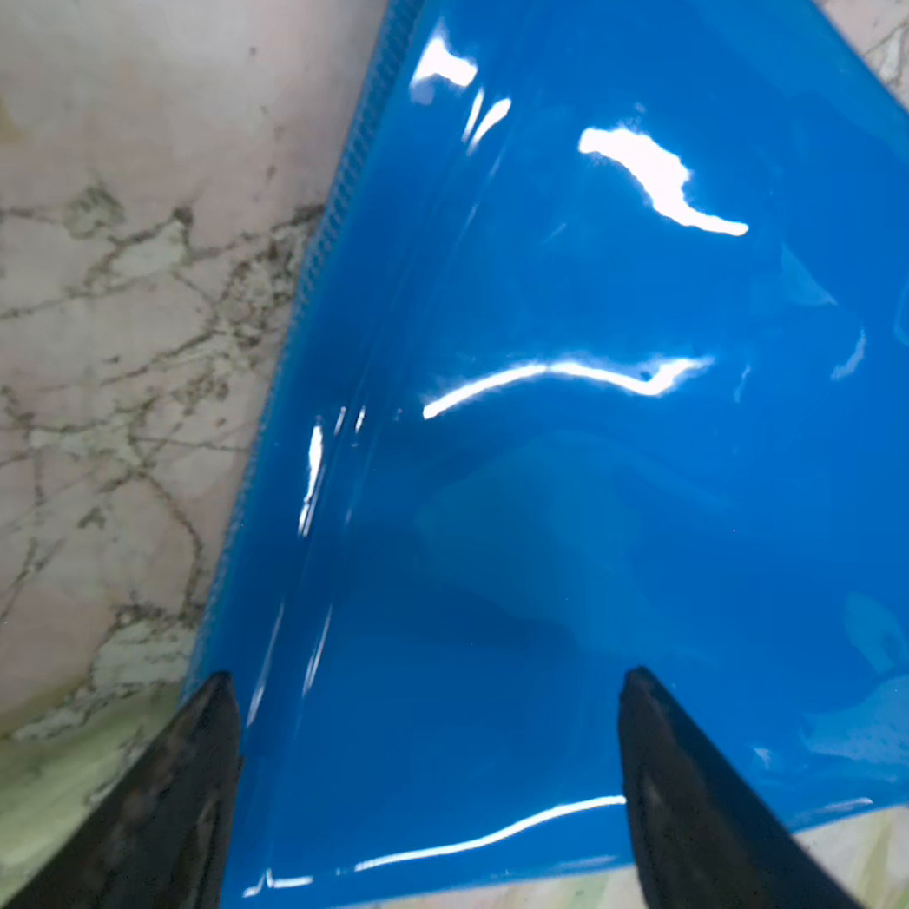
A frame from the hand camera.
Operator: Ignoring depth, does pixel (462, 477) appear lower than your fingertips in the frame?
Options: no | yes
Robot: no
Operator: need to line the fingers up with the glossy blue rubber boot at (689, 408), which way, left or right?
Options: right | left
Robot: right
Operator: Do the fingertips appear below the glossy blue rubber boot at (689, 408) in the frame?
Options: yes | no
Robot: yes
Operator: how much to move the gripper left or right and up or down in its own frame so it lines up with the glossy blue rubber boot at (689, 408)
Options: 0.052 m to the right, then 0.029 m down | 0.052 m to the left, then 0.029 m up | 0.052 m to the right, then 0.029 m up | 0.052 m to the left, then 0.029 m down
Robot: 0.052 m to the right, then 0.029 m up
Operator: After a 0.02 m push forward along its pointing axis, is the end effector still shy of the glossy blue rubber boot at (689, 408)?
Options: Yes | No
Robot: Yes
